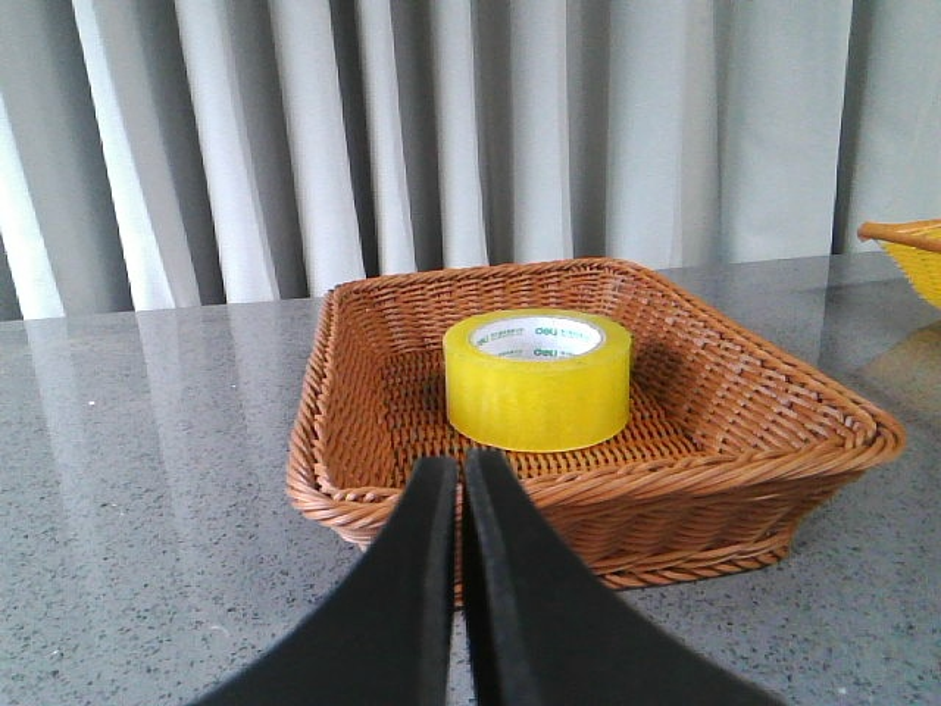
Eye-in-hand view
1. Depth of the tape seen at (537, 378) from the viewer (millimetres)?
378 millimetres, roughly.
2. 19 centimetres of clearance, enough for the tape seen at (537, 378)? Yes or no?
Yes
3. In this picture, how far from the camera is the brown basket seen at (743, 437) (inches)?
Close to 14.3 inches.
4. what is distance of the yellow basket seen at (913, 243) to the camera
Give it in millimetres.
The depth is 576 millimetres.
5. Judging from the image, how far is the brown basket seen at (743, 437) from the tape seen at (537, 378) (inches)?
Around 4.2 inches.
